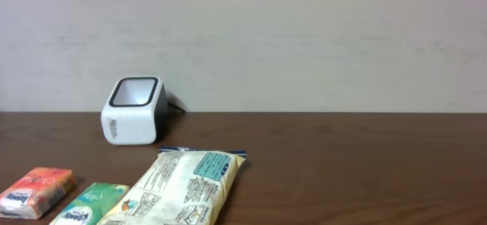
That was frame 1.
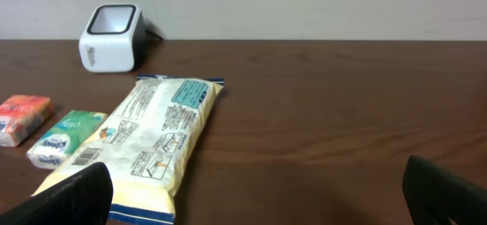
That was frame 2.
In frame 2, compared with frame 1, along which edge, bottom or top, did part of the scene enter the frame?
bottom

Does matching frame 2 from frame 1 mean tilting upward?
no

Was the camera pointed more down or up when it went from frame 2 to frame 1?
up

